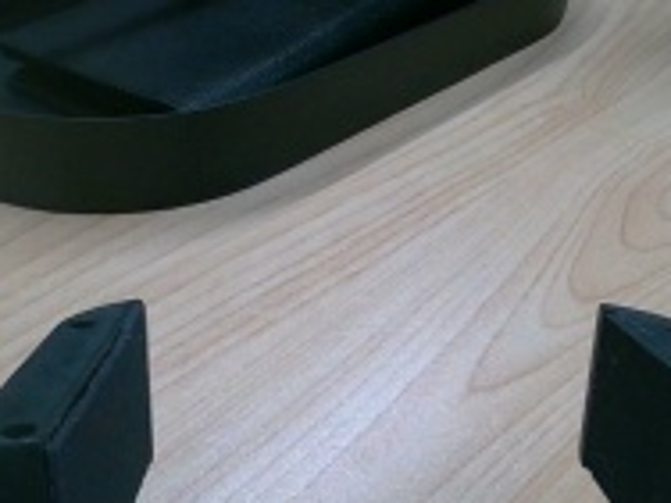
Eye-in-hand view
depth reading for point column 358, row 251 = 216 millimetres
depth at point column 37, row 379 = 77 millimetres
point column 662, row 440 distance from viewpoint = 84 millimetres
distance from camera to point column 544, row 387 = 182 millimetres
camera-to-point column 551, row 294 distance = 207 millimetres
